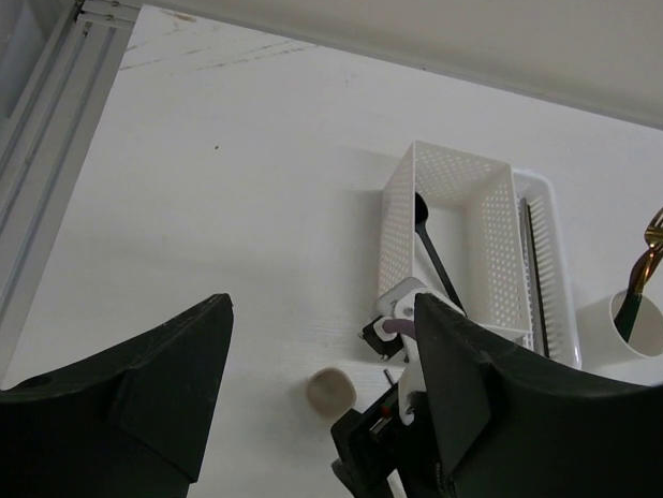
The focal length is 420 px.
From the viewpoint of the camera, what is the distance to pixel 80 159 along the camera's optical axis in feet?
1.537

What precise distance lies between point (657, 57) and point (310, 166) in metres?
0.583

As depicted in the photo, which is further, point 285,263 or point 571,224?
point 571,224

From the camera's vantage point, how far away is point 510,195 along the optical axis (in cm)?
45.6

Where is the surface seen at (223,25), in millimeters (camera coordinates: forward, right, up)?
(595, -152, 315)

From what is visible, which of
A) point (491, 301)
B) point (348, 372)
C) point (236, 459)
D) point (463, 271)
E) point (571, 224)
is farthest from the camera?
point (571, 224)

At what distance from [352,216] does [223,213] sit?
150 mm

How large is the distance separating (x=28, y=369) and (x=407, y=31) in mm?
633

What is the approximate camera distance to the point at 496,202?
1.573ft

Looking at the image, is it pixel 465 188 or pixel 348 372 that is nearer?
pixel 348 372

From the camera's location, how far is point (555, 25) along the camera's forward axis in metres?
0.608

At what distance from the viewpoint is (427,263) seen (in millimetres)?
499

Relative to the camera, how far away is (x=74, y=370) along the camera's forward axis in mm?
81

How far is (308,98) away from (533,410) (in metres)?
0.566

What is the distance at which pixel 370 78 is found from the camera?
61.8 centimetres

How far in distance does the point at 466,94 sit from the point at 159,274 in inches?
20.49

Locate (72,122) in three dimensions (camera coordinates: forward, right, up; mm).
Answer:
(491, -302, 147)

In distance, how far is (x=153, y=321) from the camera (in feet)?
1.323

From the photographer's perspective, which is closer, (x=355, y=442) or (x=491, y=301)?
(x=355, y=442)

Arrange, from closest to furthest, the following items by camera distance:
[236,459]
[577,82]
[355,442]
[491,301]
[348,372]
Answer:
[355,442] < [236,459] < [348,372] < [491,301] < [577,82]

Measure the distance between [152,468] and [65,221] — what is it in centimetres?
41.7

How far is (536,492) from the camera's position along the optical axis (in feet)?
0.204

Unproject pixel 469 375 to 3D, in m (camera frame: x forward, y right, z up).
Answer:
(0.085, 0.028, -0.026)
